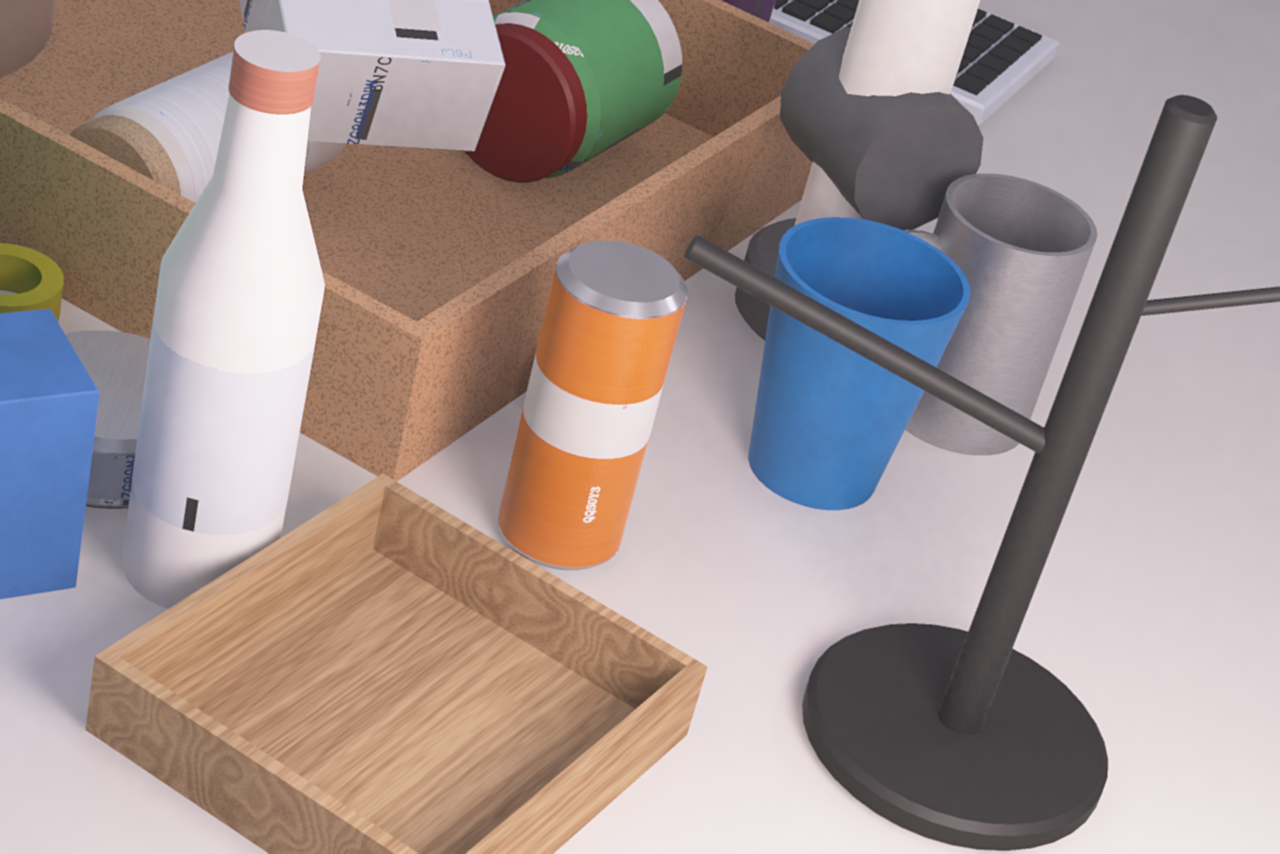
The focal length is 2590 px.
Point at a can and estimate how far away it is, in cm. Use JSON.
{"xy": [590, 403], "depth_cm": 102.4}
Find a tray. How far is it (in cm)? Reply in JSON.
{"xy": [394, 691], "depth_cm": 98.6}
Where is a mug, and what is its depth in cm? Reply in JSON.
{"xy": [1004, 299], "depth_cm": 116.8}
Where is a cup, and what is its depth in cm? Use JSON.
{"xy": [828, 388], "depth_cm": 110.9}
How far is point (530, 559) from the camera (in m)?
1.07
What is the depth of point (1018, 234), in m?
1.23
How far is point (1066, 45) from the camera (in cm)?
163.2
